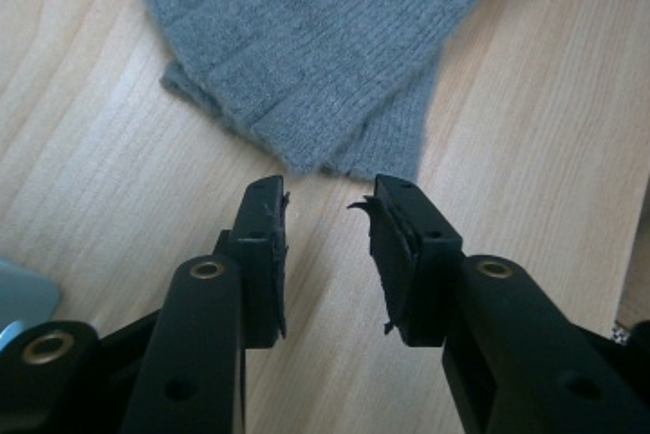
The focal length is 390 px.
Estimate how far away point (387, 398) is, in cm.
12.7
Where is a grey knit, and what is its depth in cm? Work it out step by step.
Pixel: (309, 73)
Endpoints: (170, 89), (430, 89)
Span in the image = 430 - 170 = 260 px
True span: about 9.7 cm
Depth = focal length * true span / span in the image = 390 * 9.7 / 260 = 14.5 cm
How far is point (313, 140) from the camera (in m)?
0.135
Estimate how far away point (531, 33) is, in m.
0.166
